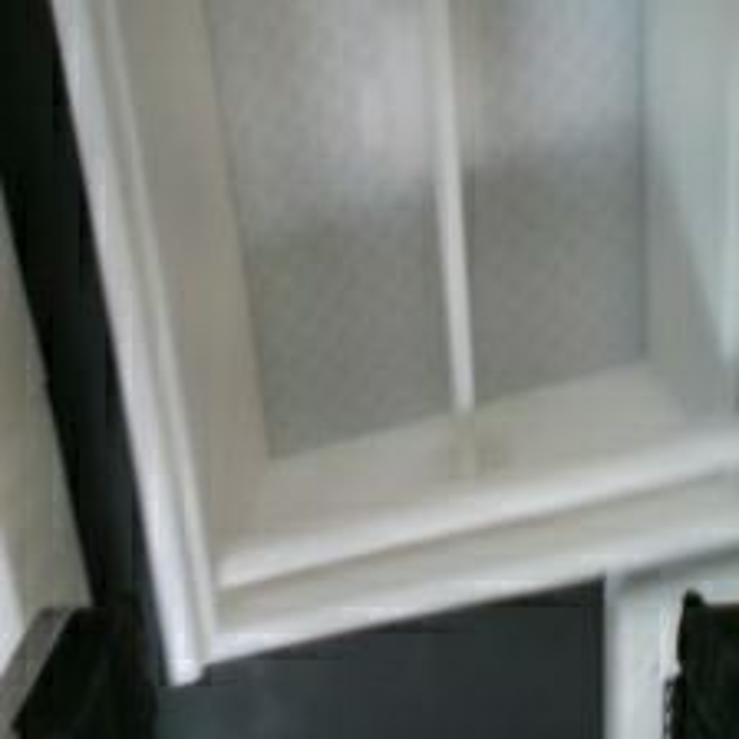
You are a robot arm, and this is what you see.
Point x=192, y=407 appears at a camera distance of 131 mm.
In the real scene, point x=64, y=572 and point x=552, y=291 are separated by 175 mm, point to point.
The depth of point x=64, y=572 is 184 mm.
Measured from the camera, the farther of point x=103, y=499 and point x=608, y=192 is point x=103, y=499.
